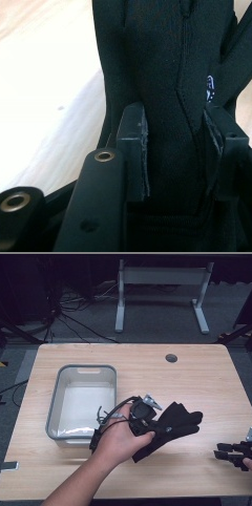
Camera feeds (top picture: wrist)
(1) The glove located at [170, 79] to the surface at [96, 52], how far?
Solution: 0.193 meters
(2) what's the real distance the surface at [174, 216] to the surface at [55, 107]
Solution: 0.178 meters
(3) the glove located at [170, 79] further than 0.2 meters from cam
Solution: No
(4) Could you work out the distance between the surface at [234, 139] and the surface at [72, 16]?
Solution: 0.270 meters
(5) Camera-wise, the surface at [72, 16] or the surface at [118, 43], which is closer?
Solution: The surface at [118, 43]
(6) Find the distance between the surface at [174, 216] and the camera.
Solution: 0.093 meters
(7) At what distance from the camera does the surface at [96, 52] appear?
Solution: 0.268 meters
